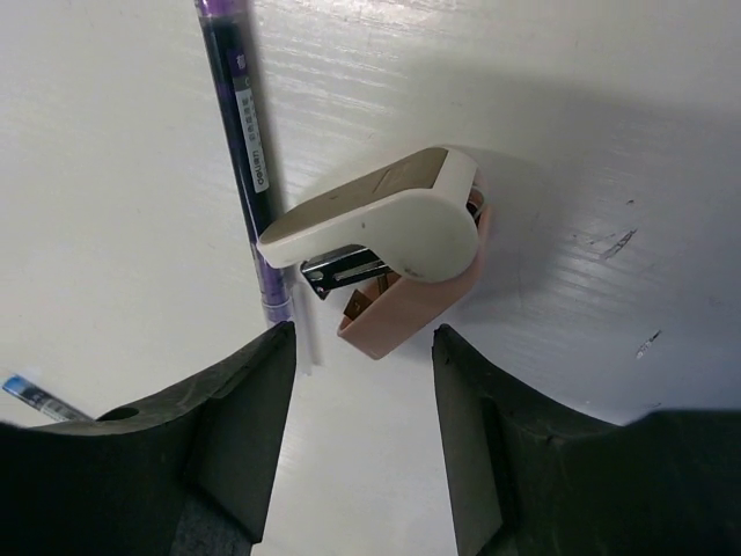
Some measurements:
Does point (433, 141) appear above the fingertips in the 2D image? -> yes
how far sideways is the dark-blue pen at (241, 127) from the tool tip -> left: 3.4 centimeters
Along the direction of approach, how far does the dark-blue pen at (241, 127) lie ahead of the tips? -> 3.3 centimeters
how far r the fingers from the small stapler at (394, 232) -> 5.0 centimeters
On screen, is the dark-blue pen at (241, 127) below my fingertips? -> no
